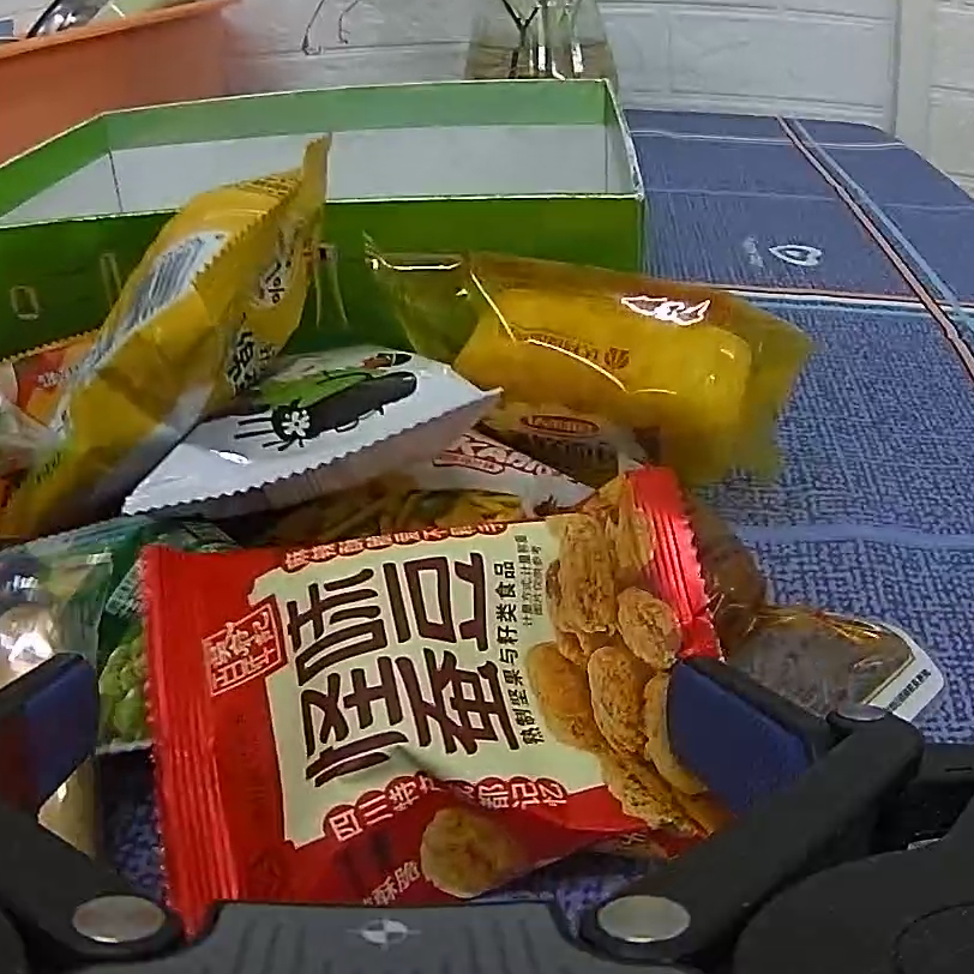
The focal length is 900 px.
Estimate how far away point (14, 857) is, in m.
0.06
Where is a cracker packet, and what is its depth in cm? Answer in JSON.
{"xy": [354, 415], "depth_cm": 19.1}
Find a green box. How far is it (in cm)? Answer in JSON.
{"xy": [20, 258], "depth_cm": 28.2}
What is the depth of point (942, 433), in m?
0.25
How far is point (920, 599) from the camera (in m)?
0.19
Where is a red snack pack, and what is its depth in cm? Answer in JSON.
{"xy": [400, 719], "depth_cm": 13.6}
